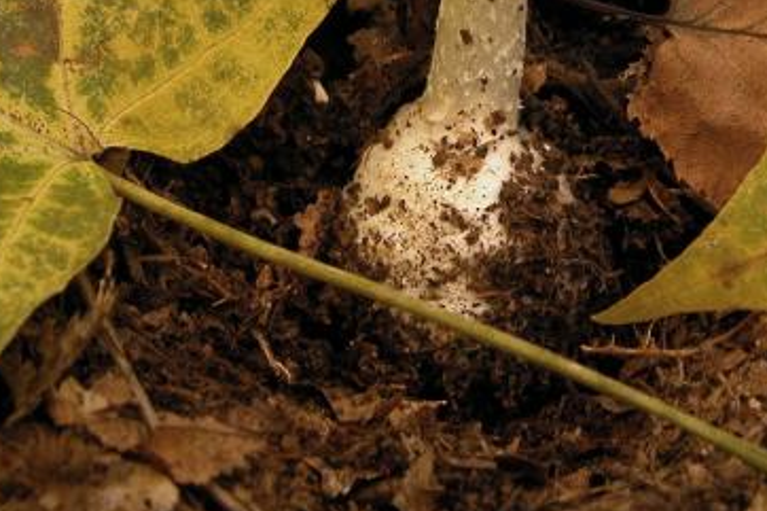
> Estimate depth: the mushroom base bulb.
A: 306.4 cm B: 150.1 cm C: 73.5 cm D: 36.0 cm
D: 36.0 cm
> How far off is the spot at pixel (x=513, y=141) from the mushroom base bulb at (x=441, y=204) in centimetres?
1.7 cm
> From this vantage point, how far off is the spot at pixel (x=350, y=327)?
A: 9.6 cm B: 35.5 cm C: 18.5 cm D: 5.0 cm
B: 35.5 cm
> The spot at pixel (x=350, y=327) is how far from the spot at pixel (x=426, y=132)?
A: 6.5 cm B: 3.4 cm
B: 3.4 cm
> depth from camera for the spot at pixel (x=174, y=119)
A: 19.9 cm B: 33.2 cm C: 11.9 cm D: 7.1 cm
B: 33.2 cm
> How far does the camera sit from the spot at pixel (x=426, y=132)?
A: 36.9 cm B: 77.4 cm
A: 36.9 cm
